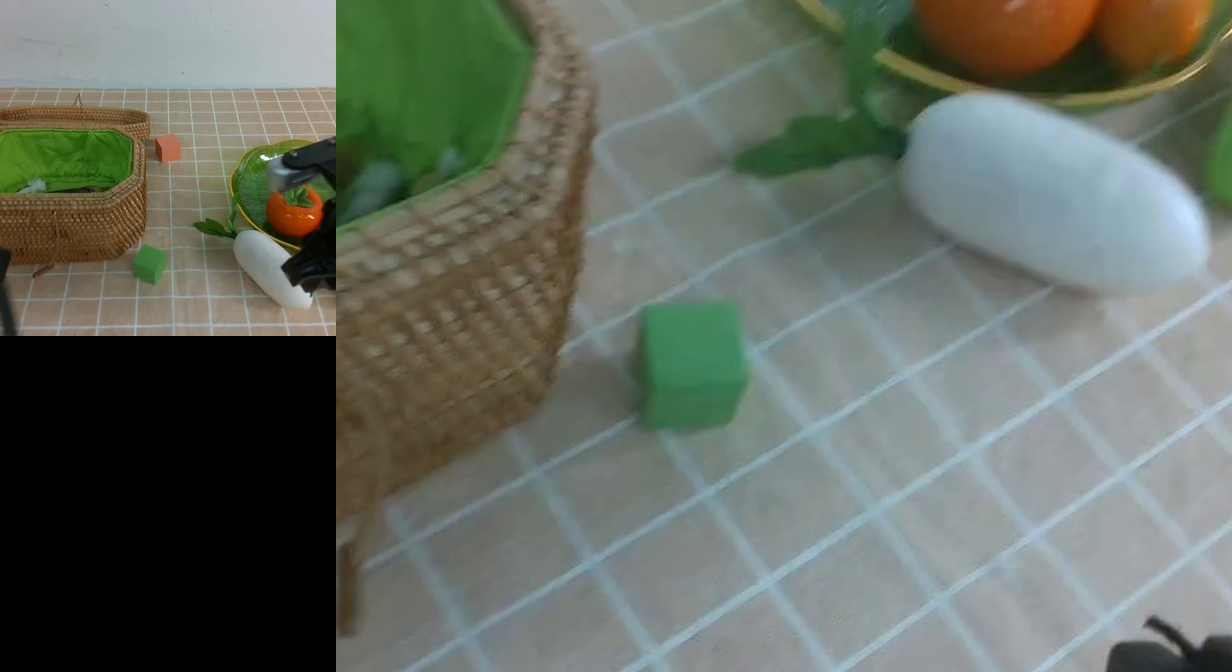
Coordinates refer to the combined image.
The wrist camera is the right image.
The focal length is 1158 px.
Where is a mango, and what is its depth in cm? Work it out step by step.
Position in the image: (1151, 1)
Opposite edges: (1097, 15), (1211, 15)
Size in the image = 1211 − 1097 = 114 px
Actual size ≈ 4.8 cm
Distance = focal length × actual size / size in the image = 1158 × 4.8 / 114 = 48.8 cm
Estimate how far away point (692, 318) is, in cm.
42.5
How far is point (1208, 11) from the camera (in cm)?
52.2
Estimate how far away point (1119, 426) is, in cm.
48.2
